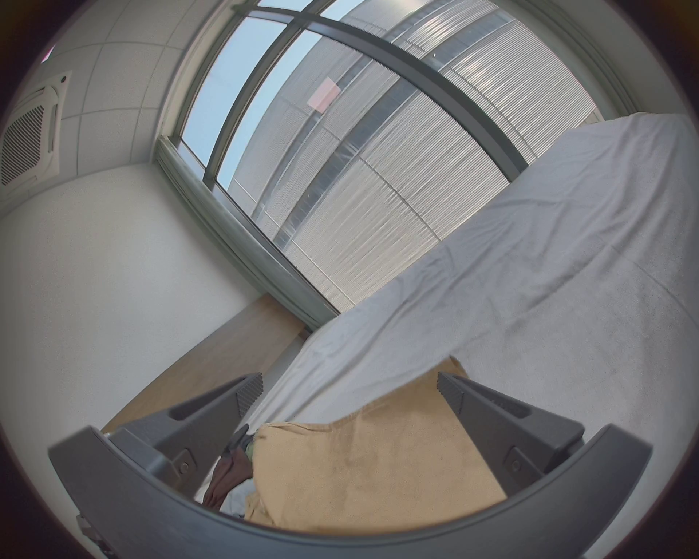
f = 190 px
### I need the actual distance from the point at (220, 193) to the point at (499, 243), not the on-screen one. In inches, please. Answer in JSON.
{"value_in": 73.3}

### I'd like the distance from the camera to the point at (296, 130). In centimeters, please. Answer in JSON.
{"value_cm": 96.7}

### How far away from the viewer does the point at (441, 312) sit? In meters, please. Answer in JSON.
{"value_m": 0.398}

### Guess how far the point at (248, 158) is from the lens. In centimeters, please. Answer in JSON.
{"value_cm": 116.5}

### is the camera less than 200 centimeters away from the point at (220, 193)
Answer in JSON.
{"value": true}

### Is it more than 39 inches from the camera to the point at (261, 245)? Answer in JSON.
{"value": true}

